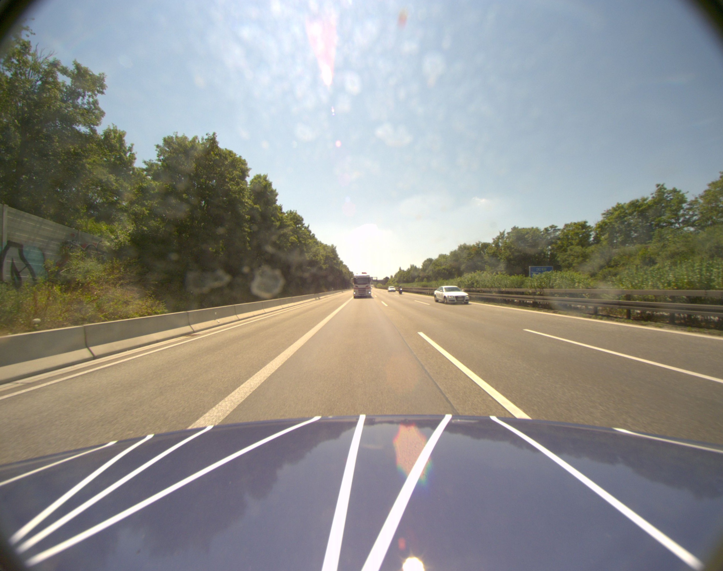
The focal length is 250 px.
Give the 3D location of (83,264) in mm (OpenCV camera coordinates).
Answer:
(-13538, -1138, 12294)

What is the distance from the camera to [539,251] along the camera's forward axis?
5108cm

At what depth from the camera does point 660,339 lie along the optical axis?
6864 mm

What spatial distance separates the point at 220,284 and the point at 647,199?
202 ft

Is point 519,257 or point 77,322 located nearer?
point 77,322

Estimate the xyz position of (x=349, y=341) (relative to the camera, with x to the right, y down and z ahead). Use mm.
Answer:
(-405, 1647, 7814)

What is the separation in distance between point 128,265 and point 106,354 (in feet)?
35.3

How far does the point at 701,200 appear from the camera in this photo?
34229 millimetres

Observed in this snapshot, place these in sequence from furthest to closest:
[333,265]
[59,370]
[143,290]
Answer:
[333,265]
[143,290]
[59,370]

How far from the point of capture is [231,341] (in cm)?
857

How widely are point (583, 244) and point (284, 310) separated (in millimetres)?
60632

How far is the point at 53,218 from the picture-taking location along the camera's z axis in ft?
39.8

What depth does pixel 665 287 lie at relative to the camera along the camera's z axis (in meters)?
8.55

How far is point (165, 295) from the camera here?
1405cm

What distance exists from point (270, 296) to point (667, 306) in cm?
2727

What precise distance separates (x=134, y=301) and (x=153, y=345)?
6000 mm

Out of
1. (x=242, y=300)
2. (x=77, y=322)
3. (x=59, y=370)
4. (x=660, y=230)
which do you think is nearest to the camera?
(x=59, y=370)

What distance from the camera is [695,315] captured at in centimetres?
731

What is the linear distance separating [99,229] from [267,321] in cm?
1256

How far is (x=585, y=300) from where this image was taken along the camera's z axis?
12599 millimetres

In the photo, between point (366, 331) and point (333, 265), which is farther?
point (333, 265)

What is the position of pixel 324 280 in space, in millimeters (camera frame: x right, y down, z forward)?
(-10387, -2200, 68113)

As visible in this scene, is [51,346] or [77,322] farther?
[77,322]
